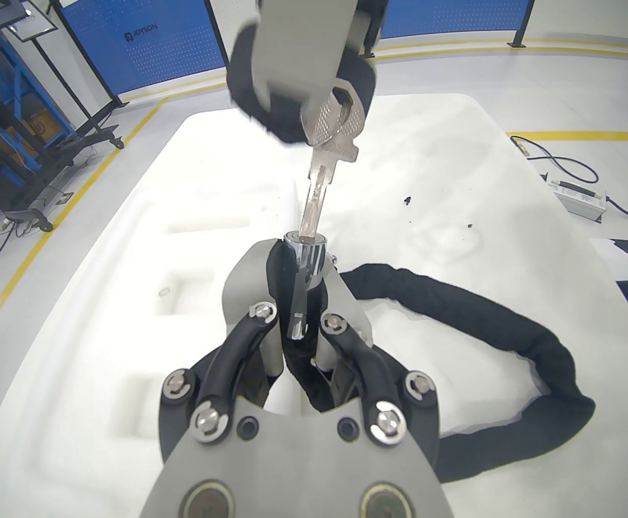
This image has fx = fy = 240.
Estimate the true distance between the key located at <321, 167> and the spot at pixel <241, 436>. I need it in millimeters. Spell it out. Ninety-five millimetres.
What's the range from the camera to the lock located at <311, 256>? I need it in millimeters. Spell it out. One hundred eight millimetres.
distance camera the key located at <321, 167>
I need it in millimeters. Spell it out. Ninety-seven millimetres.
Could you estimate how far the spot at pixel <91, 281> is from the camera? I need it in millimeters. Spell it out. Two hundred twenty-five millimetres.
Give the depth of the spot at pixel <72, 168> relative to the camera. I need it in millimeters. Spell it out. One thousand nine hundred seventy-three millimetres.
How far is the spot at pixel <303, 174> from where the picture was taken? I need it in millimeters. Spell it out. Three hundred forty-three millimetres.
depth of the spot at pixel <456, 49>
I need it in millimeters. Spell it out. Two thousand one hundred forty-nine millimetres.
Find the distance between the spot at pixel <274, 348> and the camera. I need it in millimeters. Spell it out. Eighty-seven millimetres.
